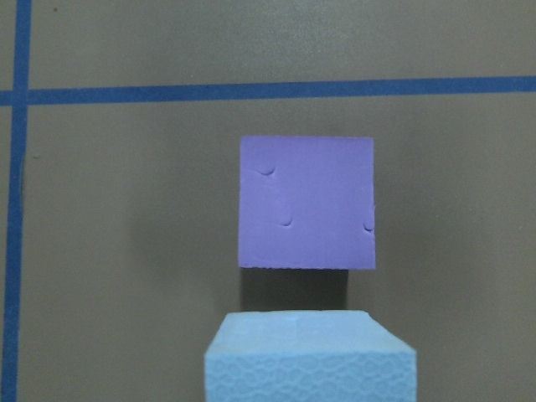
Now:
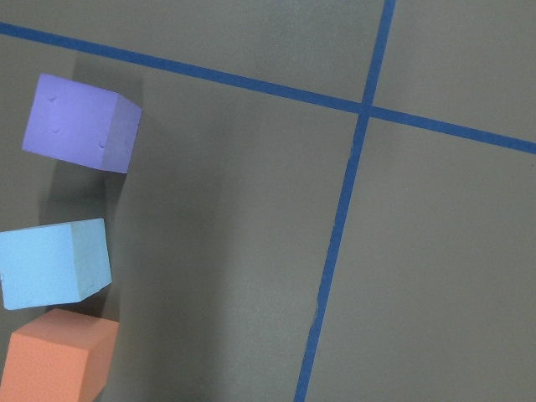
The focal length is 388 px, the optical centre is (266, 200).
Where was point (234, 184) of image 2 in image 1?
[514, 236]
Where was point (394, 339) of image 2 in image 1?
out of view
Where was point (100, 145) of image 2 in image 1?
[366, 228]
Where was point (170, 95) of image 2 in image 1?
[383, 128]
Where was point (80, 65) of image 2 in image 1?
[244, 119]
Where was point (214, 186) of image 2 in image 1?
[485, 246]
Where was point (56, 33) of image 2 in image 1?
[199, 83]
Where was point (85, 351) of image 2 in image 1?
out of view
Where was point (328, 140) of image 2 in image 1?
out of view
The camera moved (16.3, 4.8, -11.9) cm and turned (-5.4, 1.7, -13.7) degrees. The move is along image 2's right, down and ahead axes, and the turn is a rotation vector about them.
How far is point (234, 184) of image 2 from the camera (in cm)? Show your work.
In image 1: (514, 236)
Lens distortion: small
Without the rotation = (514, 236) rotated by (5.4, -1.7, 13.7) degrees = (485, 254)
Disparity in x = 485 - 234 = 251 px
Pixels from centre = 485 - 266 = 219 px
Depth = (focal length * move right - pixels from centre * move ahead) / disparity = (388 * 16.3 - 219 * (-11.9)) / 251 = (6324.4 - (-2606.1)) / 251 = 8930.5 / 251 = 35.6 cm
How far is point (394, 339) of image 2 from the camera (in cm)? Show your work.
In image 1: out of view, so can't triangulate
Estimated depth: about 36.2 cm
